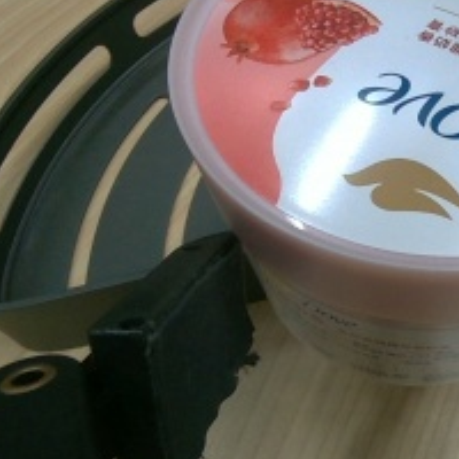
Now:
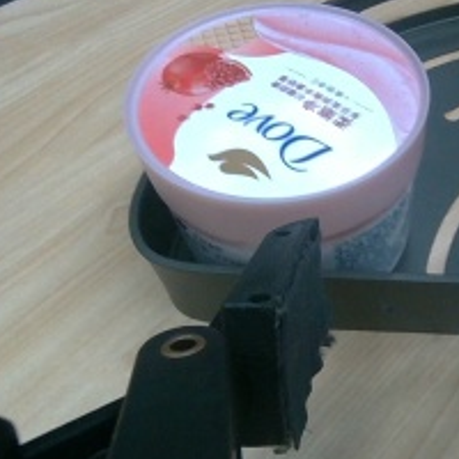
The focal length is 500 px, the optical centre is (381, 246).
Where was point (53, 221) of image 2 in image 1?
out of view
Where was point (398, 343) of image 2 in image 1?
hidden
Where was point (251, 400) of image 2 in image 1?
on the gripper
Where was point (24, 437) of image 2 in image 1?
out of view
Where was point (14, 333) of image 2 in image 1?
out of view
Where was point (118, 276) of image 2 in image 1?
out of view
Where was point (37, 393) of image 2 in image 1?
out of view
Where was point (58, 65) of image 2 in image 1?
out of view
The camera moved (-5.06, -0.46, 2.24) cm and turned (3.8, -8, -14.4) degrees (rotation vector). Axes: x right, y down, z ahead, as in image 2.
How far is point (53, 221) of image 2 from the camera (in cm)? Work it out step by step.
Match in image 1: out of view, so can't triangulate
Depth ≈ 21.6 cm
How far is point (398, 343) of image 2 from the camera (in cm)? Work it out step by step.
Match in image 1: hidden, so can't triangulate
Depth ≈ 19.0 cm
